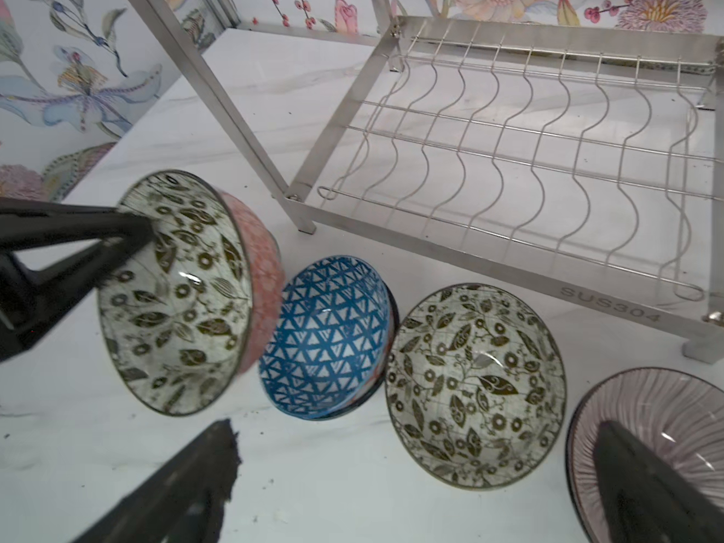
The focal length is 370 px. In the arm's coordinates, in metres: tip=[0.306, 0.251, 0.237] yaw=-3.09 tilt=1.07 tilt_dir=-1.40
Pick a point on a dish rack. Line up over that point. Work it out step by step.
Dish rack: pixel (525, 151)
Going straight down, the gripper lands at: (464, 472)
Error right in the picture ≈ 0.090 m
Error up in the picture ≈ 0.287 m
Picture right, in the arm's axes = (cos(yaw), sin(yaw)) = (cos(-3.09), sin(-3.09)) = (-0.999, -0.052)
Picture up, in the arm's axes = (-sin(yaw), cos(yaw)) = (0.052, -0.999)
Move = error right · picture right + error up · picture up = 0.090 · (-0.999, -0.052) + 0.287 · (0.052, -0.999) = (-0.075, -0.291) m
Target = tip + move = (0.306, 0.251) + (-0.075, -0.291) = (0.231, -0.040) m
Distance to move = √((-0.075)² + (-0.291)²) = 0.301 m
Already lined up (within 0.02 m)? 0.301 ≥ 0.02, so no
